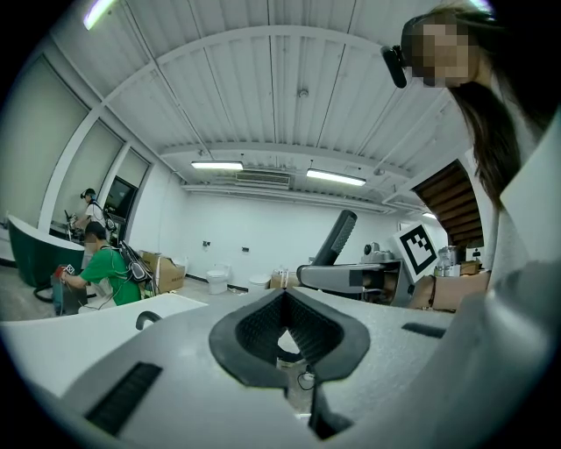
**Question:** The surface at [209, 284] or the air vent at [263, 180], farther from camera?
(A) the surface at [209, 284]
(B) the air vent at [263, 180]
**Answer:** (B)

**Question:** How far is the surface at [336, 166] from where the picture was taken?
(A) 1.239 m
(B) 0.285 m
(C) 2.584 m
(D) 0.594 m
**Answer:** (C)

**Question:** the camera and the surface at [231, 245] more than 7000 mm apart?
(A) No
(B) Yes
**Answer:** (A)

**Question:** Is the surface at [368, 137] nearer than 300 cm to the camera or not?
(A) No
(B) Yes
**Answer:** (B)

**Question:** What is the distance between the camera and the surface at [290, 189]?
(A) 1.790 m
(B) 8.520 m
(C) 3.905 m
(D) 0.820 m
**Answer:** (C)

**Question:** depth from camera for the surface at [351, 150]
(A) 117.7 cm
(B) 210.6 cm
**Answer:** (B)

